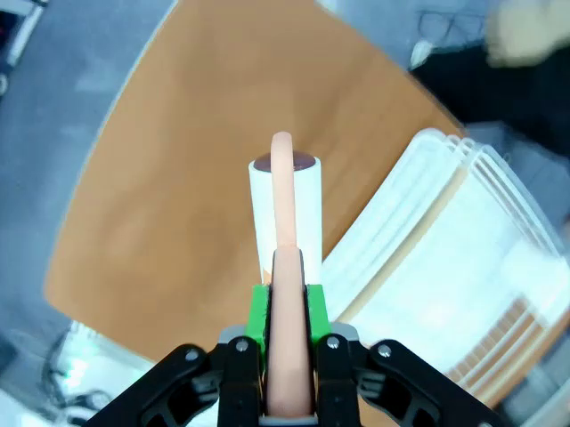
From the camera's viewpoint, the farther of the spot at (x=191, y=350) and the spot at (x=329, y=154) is the spot at (x=329, y=154).
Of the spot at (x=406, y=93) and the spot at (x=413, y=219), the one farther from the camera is the spot at (x=413, y=219).
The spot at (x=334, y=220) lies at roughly 439 millimeters from the camera.
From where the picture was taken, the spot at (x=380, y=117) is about 395 millimeters away.
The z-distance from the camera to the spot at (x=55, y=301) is 432 millimeters.
